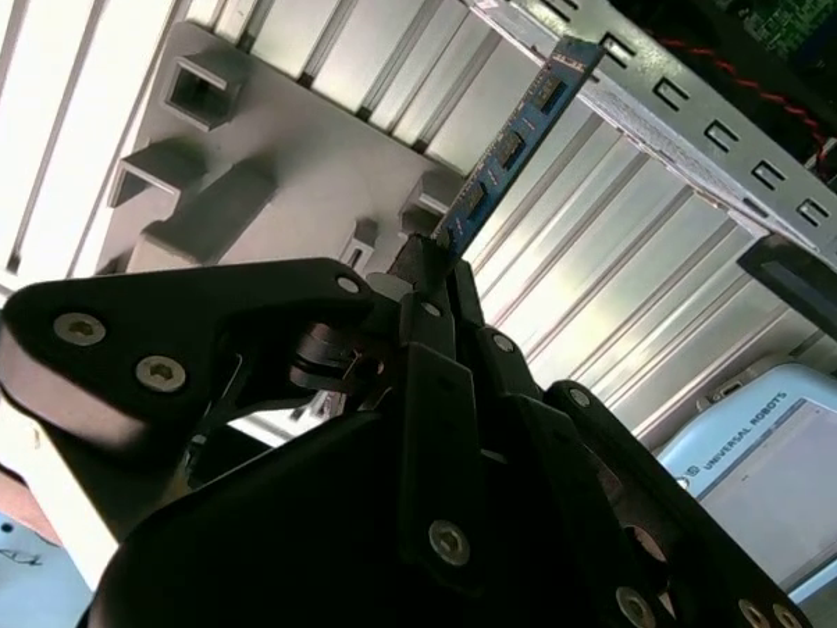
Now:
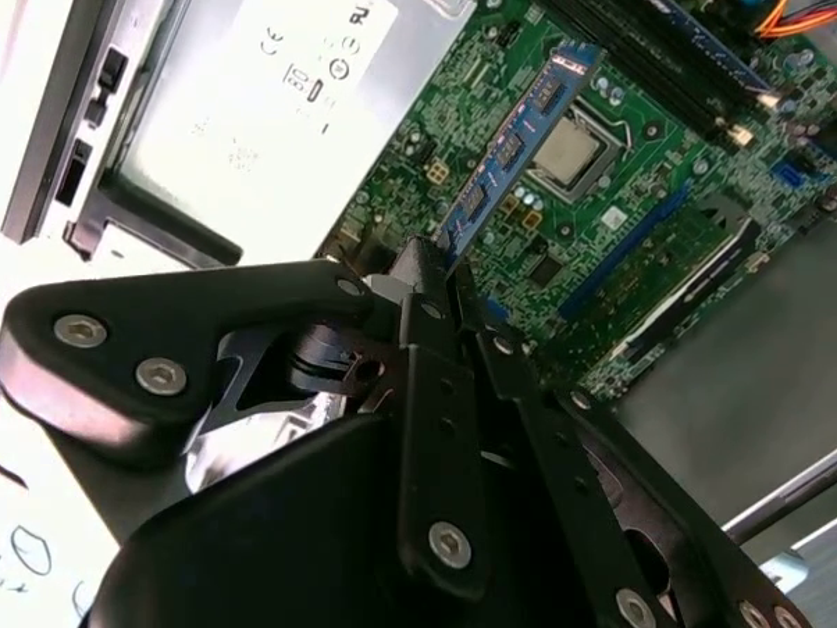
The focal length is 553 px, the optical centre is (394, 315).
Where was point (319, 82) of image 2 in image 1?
out of view
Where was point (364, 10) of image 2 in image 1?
out of view
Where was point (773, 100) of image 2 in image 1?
out of view
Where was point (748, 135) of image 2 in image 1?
out of view
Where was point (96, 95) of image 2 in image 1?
out of view
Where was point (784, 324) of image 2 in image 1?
out of view
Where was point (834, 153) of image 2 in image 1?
out of view
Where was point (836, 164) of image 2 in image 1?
out of view
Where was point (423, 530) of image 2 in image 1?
on the gripper
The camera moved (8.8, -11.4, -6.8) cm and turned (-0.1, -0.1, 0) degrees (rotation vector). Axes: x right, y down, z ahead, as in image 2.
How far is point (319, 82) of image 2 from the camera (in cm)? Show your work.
Same point in image 1: out of view, so can't triangulate
Estimated depth ≈ 18.4 cm
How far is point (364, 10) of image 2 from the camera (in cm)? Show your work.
Same point in image 1: out of view, so can't triangulate
Estimated depth ≈ 17.3 cm
